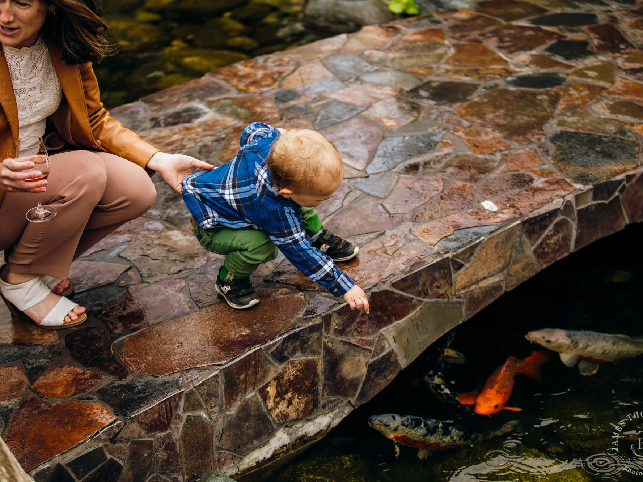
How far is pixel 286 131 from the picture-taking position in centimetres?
264

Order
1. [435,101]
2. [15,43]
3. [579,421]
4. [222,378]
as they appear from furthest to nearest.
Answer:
[435,101]
[579,421]
[222,378]
[15,43]

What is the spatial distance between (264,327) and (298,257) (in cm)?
54

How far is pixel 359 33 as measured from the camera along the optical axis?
249 inches

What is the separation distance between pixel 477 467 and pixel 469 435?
0.20 metres

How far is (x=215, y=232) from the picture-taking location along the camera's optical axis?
2764mm

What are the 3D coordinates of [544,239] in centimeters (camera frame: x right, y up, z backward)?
(156, 1, -362)

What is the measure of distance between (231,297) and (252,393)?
1.80ft

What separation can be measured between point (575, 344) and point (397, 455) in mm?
1588

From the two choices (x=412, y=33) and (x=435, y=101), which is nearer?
(x=435, y=101)

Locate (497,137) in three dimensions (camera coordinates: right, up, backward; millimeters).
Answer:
(1464, 863, -4300)

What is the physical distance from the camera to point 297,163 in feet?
7.50

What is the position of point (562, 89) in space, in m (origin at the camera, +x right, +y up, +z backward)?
(2.27, 1.42, -4.88)

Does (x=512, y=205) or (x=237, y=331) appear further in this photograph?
(x=512, y=205)

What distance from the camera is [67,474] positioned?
2.31 m

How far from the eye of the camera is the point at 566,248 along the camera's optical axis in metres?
3.77

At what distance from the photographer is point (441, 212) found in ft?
11.7

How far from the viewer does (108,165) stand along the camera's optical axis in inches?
108

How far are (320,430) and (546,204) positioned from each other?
7.00ft

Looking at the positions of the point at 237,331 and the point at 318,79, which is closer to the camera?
the point at 237,331

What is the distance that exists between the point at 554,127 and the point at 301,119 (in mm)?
2173

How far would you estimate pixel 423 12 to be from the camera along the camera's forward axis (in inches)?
288

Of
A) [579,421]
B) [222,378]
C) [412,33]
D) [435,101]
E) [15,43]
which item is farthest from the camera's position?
[412,33]
